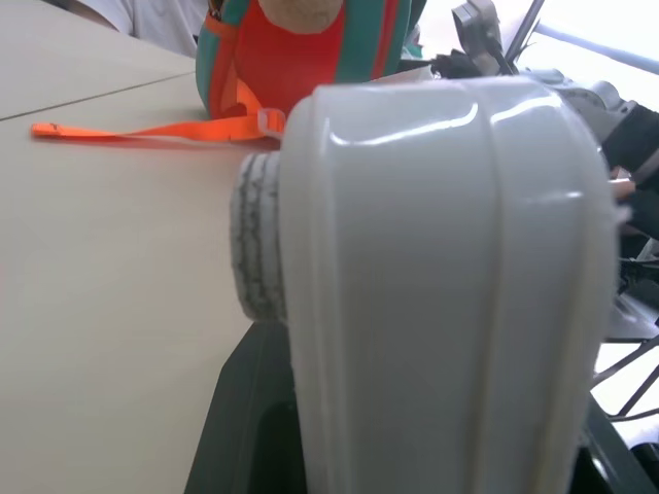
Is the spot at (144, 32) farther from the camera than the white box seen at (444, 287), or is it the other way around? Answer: spot at (144, 32)
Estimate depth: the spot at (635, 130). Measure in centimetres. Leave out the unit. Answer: 31.3
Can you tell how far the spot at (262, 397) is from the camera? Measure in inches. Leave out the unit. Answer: 2.4
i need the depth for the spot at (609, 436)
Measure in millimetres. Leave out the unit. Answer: 62
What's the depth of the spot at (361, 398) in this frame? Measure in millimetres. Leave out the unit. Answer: 55
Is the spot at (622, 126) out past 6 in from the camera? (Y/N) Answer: Y.
